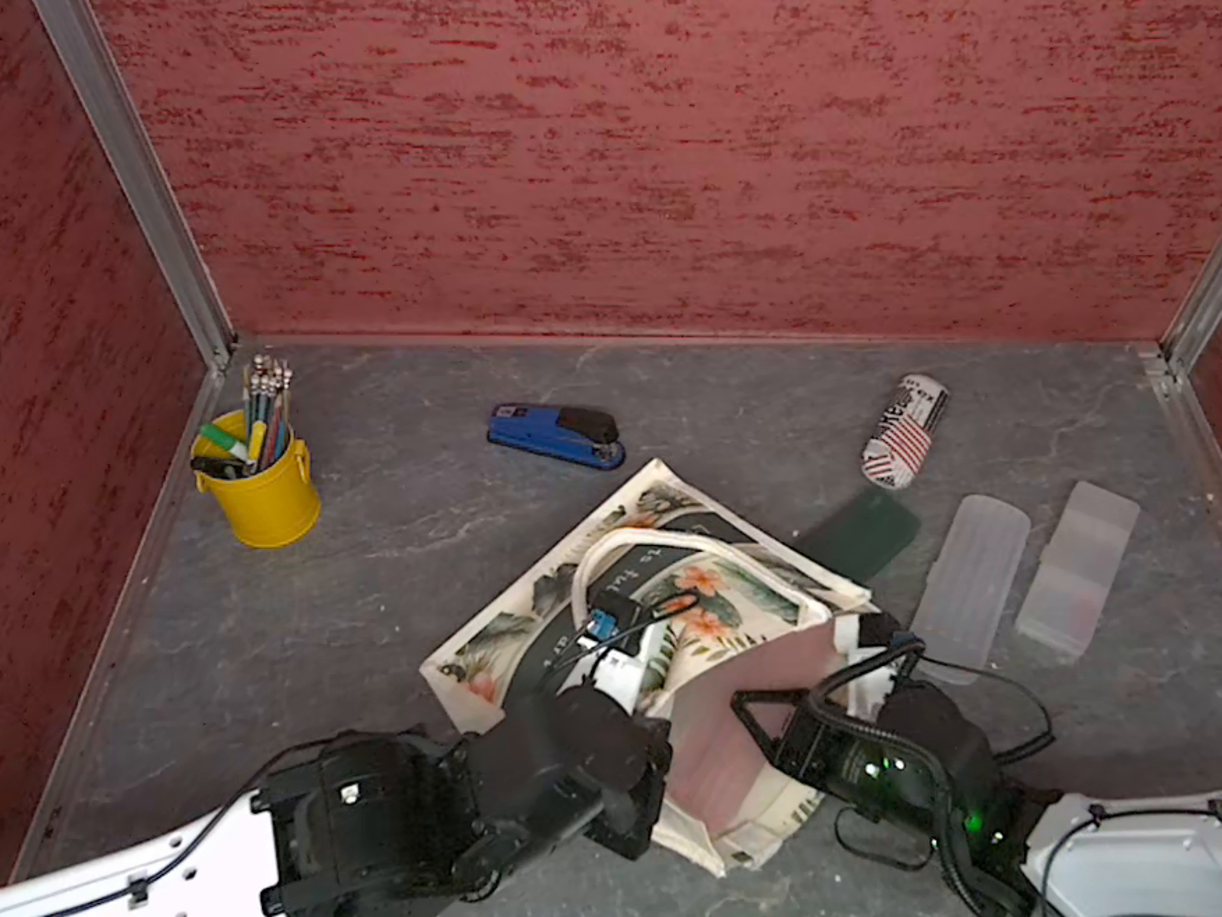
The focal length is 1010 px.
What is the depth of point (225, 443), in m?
0.998
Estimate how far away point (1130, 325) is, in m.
1.248
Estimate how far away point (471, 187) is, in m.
1.084
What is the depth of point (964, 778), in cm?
65.4
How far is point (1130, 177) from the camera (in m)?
1.086
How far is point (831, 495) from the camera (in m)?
1.098
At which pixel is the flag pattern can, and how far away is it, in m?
(893, 456), 1.088 m
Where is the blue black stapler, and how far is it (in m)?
(577, 435), 1.101 m
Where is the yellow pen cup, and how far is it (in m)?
(248, 456), 0.989 m
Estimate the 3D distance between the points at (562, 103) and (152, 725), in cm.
70.5
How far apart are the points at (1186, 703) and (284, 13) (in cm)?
106.5
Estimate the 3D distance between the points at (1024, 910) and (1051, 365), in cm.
72.3
